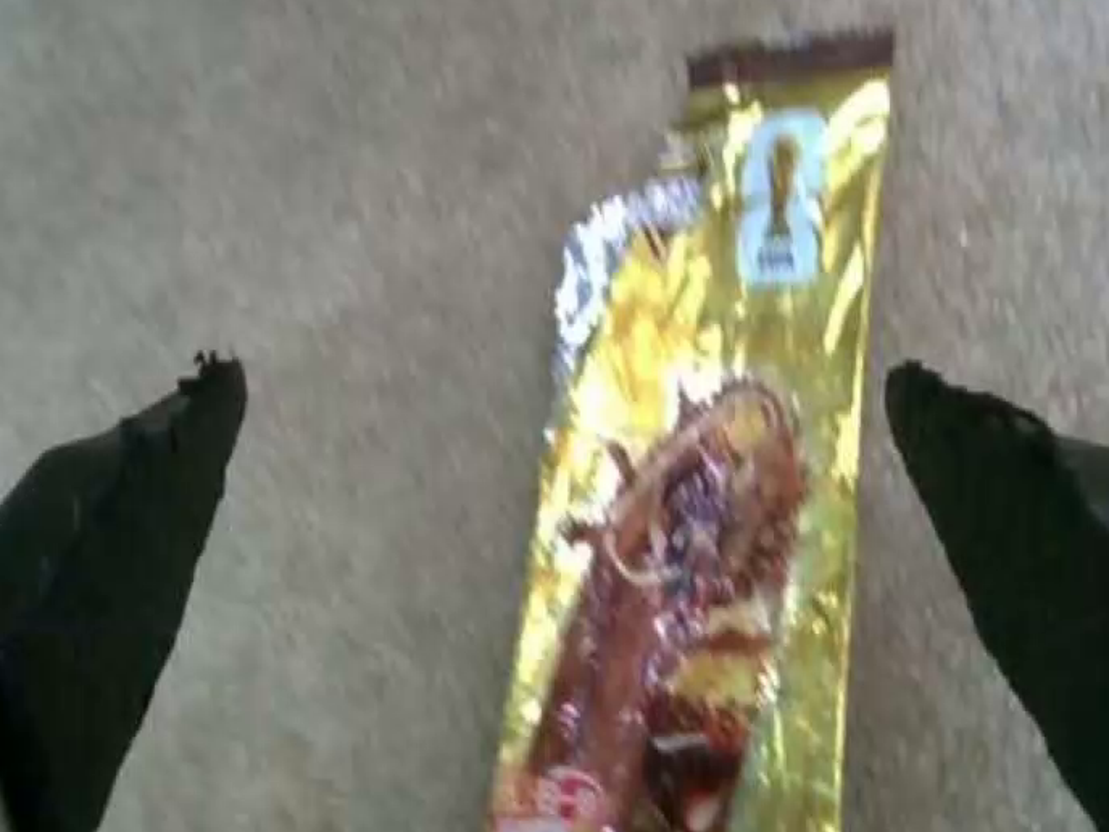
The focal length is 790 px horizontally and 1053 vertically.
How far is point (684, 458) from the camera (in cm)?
18.0
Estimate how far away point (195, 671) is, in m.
0.194
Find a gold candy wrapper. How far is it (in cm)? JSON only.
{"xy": [672, 716], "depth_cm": 17.0}
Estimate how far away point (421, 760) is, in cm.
18.4
